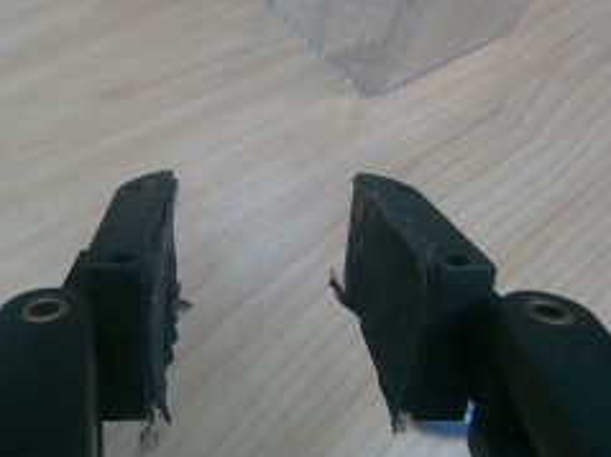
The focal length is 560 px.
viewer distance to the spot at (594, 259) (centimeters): 22.7
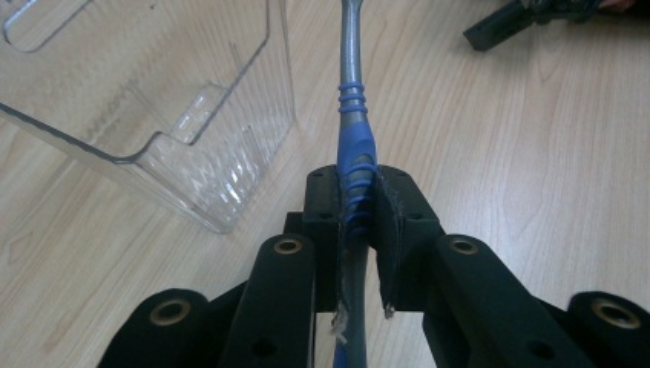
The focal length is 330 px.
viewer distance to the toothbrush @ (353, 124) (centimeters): 10.5
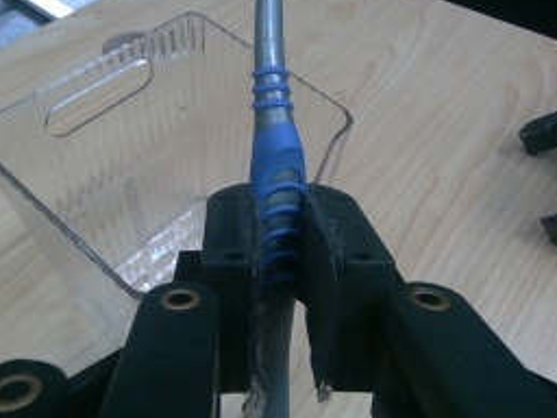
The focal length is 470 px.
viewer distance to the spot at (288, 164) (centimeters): 10.5
